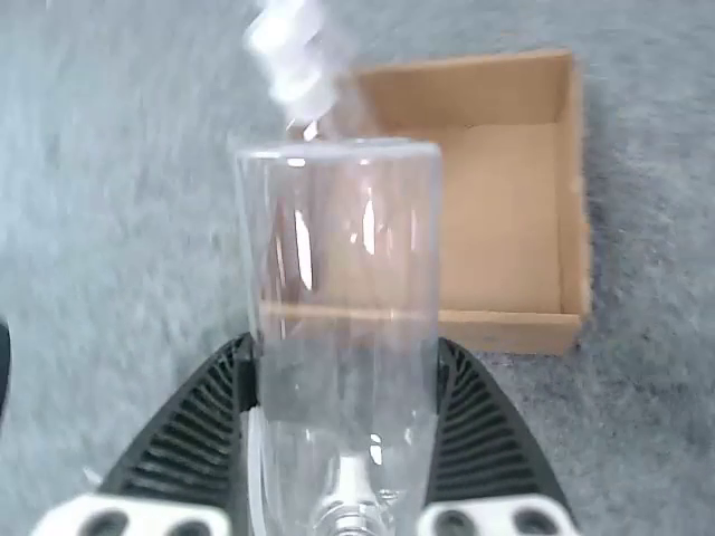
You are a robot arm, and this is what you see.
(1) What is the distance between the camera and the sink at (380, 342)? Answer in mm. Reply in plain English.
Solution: I don't see a sink.
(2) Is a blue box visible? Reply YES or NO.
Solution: NO
(3) Point to the cardboard box.
Solution: (503, 211)
